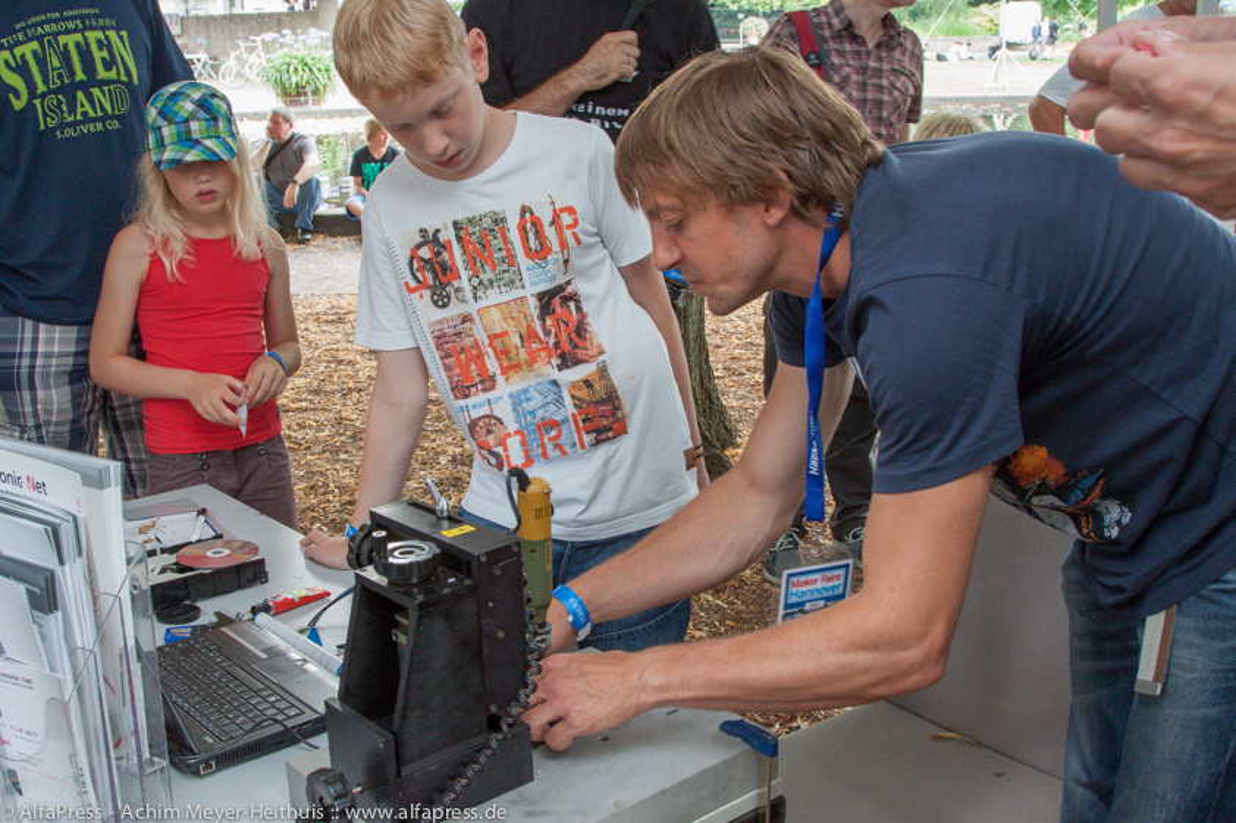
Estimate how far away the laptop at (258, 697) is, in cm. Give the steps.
Edges: (166, 731), (337, 676)
Physical size ≈ 25.2 cm
Size in the image = √((337 - 166)² + (731 - 676)²) = 180 px
Focal length ≈ 960 px
Depth = focal length × physical size / size in the image = 960 × 25.2 / 180 = 134.4 cm
